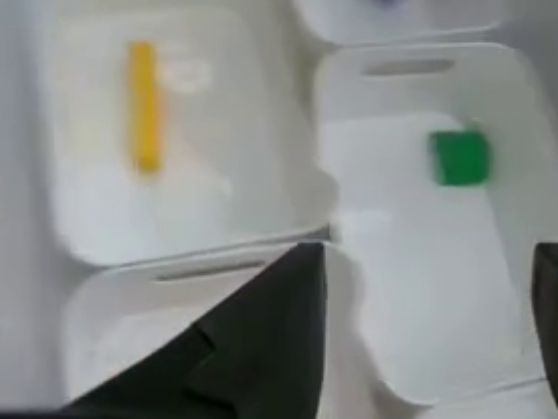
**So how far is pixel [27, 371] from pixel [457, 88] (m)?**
Roughly 0.305 m in a straight line.

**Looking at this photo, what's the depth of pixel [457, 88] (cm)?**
Depth: 42.5 cm.

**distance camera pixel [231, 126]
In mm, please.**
429 mm or so.

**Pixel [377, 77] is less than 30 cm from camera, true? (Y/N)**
N

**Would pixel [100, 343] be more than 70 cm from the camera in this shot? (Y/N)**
N

